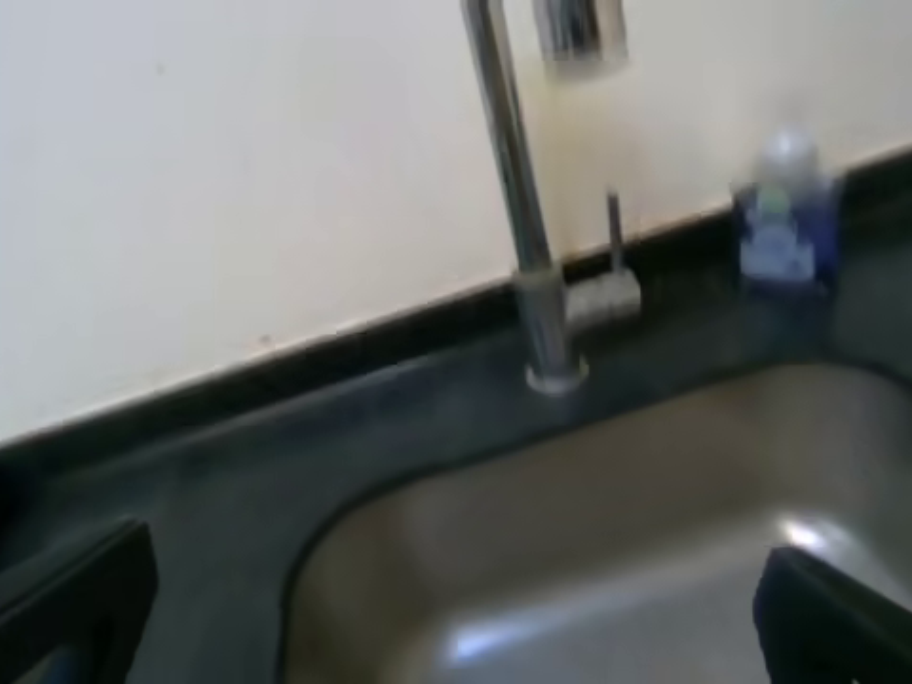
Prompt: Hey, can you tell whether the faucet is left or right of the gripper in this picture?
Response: Right.

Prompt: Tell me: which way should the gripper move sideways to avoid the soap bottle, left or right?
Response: Left.

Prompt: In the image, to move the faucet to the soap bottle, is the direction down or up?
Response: Up.

